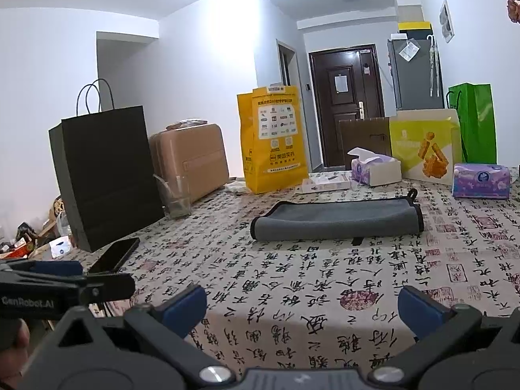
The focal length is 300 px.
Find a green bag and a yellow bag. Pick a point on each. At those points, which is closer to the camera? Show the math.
Green bag: at (471, 101), depth: about 65.8 cm
Yellow bag: at (273, 147), depth: about 82.9 cm
Comparison: 65.8 < 82.9
Answer: green bag
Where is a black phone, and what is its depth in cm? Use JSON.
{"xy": [120, 250], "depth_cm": 53.8}
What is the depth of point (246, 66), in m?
2.931
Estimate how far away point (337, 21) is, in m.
4.157
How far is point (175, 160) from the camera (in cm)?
77.5
